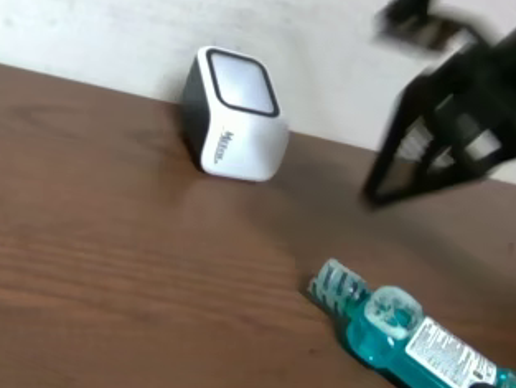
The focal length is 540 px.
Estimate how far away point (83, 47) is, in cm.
55.0
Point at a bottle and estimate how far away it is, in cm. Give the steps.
Position in the image: (393, 337)
Opposite edges: (401, 384), (442, 328)
Apparent span = sqrt((442 - 401)^2 + (384 - 328)^2) = 69 px
Actual span: about 4.9 cm
Depth = focal length * actual span / apparent span = 540 * 4.9 / 69 = 38.3 cm
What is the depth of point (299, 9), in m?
0.582
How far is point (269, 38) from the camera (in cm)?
59.5
